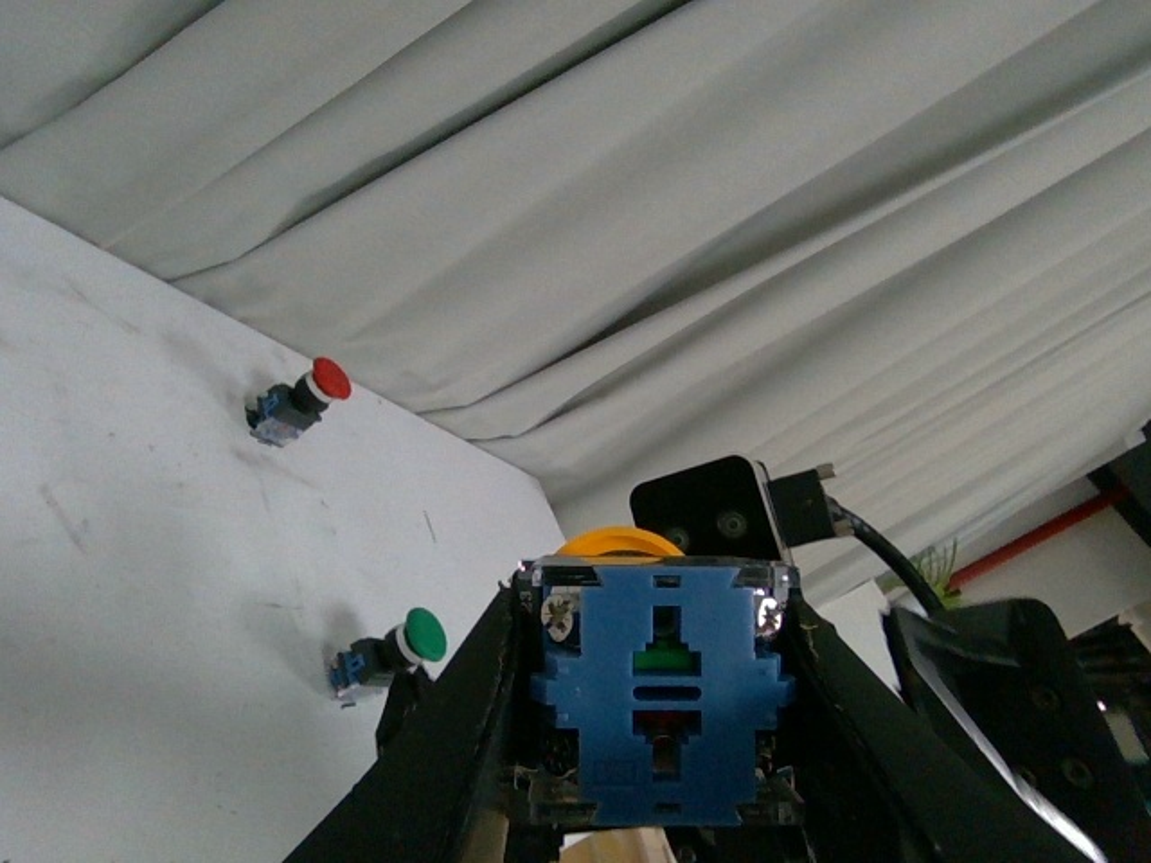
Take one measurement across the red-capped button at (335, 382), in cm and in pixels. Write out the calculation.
Physical size ≈ 3.6 cm
Edges: (314, 361), (348, 396)
Size in the image = √((348 - 314)² + (396 - 361)²) = 49 px
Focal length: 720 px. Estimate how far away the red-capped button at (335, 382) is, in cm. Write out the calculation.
Depth = focal length × physical size / size in the image = 720 × 3.6 / 49 = 52.9 cm
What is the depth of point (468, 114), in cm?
49.4
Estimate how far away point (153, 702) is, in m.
0.358
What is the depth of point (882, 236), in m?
0.773
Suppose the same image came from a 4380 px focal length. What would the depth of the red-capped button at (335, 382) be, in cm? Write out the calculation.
Depth = focal length × physical size / size in the image = 4380 × 3.6 / 49 = 321.8 cm
